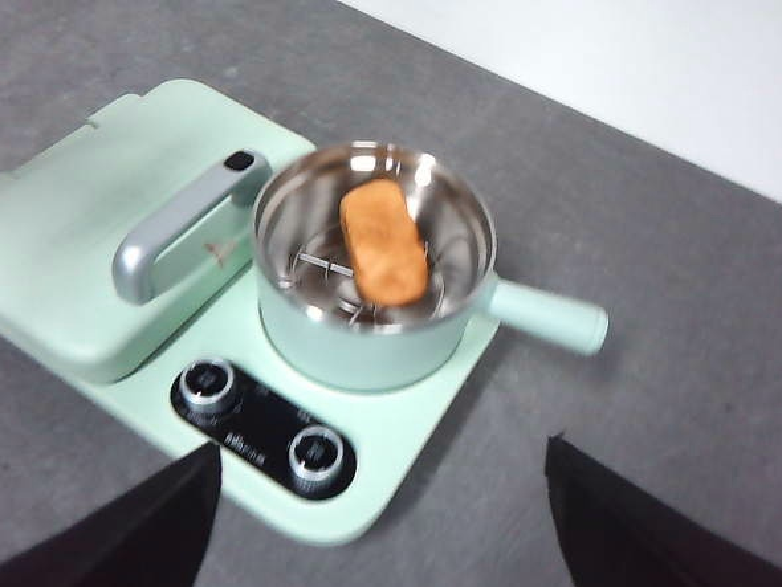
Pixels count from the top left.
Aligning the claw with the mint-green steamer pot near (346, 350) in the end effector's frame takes 0.8 in to the left and 3.0 in down.
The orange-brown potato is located 10.3 in from the end effector's fingertips.
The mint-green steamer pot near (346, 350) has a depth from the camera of 14.1 in.
